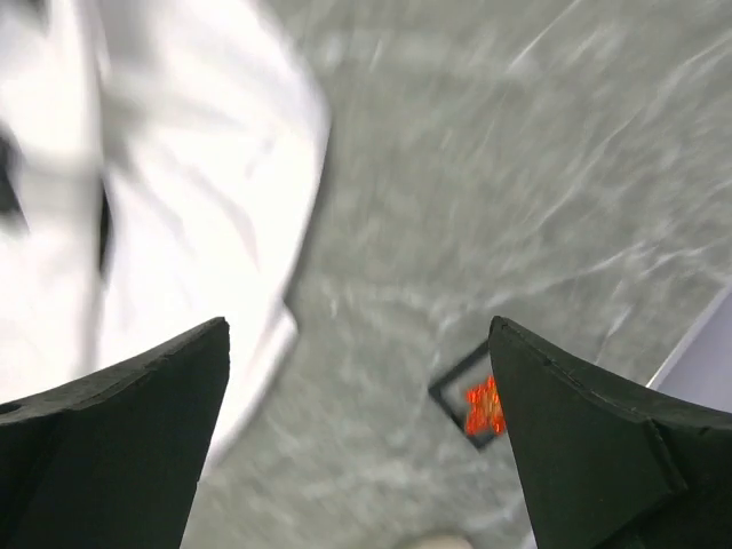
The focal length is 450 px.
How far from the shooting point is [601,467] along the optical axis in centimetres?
7.6

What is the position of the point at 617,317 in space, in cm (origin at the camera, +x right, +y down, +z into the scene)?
(20.1, 3.8, 37.1)

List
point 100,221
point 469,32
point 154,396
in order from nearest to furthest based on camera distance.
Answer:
point 154,396 < point 100,221 < point 469,32

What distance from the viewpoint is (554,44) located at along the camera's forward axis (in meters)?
0.331

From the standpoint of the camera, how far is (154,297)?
12.80 inches

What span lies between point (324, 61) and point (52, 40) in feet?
0.538

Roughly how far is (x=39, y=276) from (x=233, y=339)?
0.441 feet

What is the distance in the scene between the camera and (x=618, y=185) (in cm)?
35.3

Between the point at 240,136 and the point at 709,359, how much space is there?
0.423 m

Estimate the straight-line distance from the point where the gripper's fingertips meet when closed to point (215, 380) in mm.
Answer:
47

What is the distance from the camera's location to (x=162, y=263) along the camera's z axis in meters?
0.322

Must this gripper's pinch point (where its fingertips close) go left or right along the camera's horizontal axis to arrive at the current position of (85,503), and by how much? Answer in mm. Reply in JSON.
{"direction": "left", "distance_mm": 44}

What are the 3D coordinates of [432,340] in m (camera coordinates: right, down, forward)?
(0.046, 0.054, 0.357)

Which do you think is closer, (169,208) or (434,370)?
(169,208)

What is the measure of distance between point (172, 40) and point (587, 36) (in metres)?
0.297

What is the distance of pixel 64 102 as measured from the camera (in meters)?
0.267

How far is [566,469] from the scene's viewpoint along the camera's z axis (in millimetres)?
90

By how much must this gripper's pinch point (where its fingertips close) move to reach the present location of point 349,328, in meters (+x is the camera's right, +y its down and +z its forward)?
(-0.014, 0.025, 0.200)

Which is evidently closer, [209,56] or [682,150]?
[209,56]

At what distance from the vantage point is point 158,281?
0.324 meters

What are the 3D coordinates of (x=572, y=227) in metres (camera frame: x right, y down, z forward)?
(0.156, -0.036, 0.355)

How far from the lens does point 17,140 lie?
282 millimetres

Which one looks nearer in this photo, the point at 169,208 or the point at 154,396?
the point at 154,396

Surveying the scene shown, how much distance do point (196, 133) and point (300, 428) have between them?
234 millimetres

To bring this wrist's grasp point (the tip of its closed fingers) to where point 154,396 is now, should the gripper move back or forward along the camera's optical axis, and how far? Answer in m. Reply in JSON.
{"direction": "back", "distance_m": 0.051}

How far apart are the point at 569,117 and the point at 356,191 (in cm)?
17.2

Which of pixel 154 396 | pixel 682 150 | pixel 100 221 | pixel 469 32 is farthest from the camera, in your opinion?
pixel 682 150
